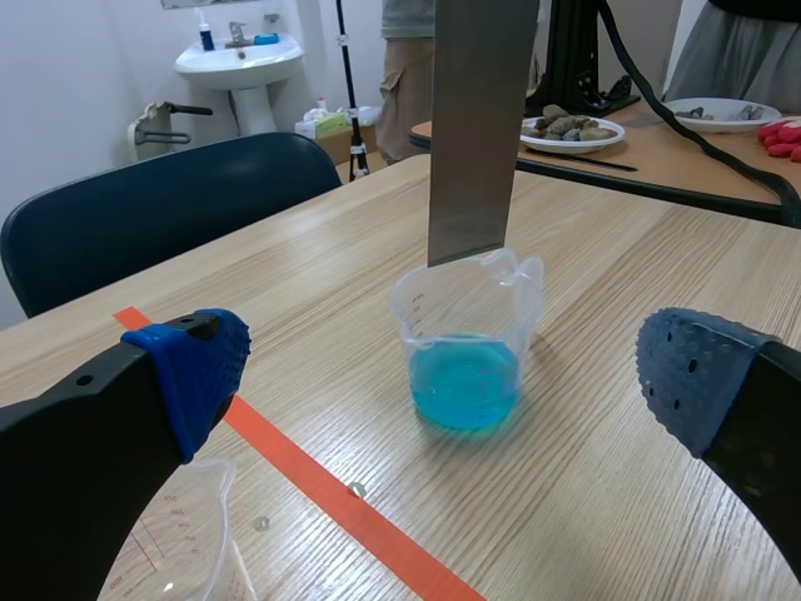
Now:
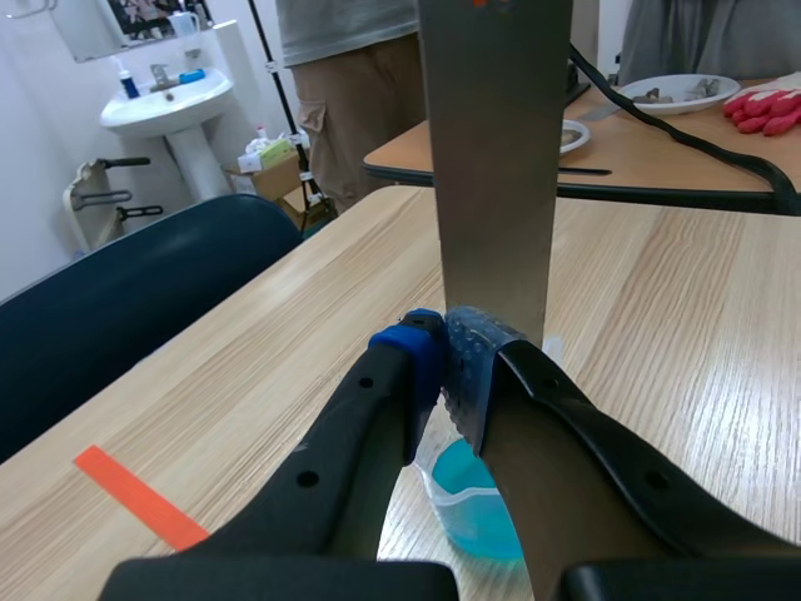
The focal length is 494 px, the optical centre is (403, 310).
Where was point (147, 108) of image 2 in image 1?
[219, 61]
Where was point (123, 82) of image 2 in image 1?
[201, 33]
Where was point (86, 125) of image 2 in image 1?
[161, 69]
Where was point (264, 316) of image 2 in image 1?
[295, 235]
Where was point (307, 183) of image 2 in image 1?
[355, 157]
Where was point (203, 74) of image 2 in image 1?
[277, 39]
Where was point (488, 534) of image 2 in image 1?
[447, 397]
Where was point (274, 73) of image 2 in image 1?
[344, 46]
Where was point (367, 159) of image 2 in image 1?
[414, 129]
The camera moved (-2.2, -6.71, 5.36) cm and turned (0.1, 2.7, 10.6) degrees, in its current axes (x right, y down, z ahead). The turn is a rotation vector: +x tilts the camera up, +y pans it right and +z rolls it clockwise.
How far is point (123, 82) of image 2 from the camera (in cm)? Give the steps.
Match in image 1: (201, 33)
Lens distortion: small
With the camera's turn undone = (201, 33) rotated by (-0.1, -2.7, -10.6) degrees = (125, 73)
Disparity in y = 73 − 82 = -9 px, too small to triangulate
Depth ≈ 211.0 cm
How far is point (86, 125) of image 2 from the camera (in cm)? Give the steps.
Match in image 1: (161, 69)
Lens distortion: small
With the camera's turn undone = (161, 69) rotated by (-0.1, -2.7, -10.6) degrees = (90, 116)
Disparity in y = 116 − 125 = -9 px, too small to triangulate
Depth ≈ 204.9 cm
